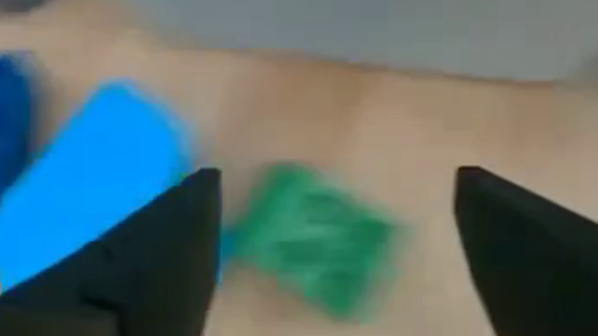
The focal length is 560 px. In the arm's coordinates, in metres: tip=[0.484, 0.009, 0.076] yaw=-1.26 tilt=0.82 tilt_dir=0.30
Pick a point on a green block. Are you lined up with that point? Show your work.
Green block: at (317, 238)
Where the gripper would land if lowered vertically: (314, 247)
Error right in the image: about 0.002 m
Error up in the image: about 0.003 m
Image right, in the arm's axes = (cos(yaw), sin(yaw)) = (cos(-1.26), sin(-1.26)) = (0.306, -0.952)
Image up, in the arm's axes = (-sin(yaw), cos(yaw)) = (0.952, 0.306)
Move = error right * image right + error up * image up = 0.002 * (0.306, -0.952) + 0.003 * (0.952, 0.306) = (0.003, -0.001) m
Target = tip + move = (0.484, 0.009) + (0.003, -0.001) = (0.487, 0.008) m
Distance to move = sqrt(0.003^2 + (-0.001)^2) = 0.003 m
Lined up (within 0.02 m)? 0.003 < 0.02, so yes
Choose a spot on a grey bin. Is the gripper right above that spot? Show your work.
Grey bin: at (455, 4)
Where the gripper would land if lowered vertically: (314, 247)
Error right in the image: about 0.038 m
Error up in the image: about 0.057 m
Image right, in the arm's axes = (cos(yaw), sin(yaw)) = (cos(-1.26), sin(-1.26)) = (0.306, -0.952)
Image up, in the arm's axes = (-sin(yaw), cos(yaw)) = (0.952, 0.306)
Move = error right * image right + error up * image up = 0.038 * (0.306, -0.952) + 0.057 * (0.952, 0.306) = (0.066, -0.019) m
Target = tip + move = (0.484, 0.009) + (0.066, -0.019) = (0.550, -0.010) m
Distance to move = sqrt(0.066^2 + (-0.019)^2) = 0.069 m
Lined up (within 0.02 m)? 0.069 >= 0.02, so no
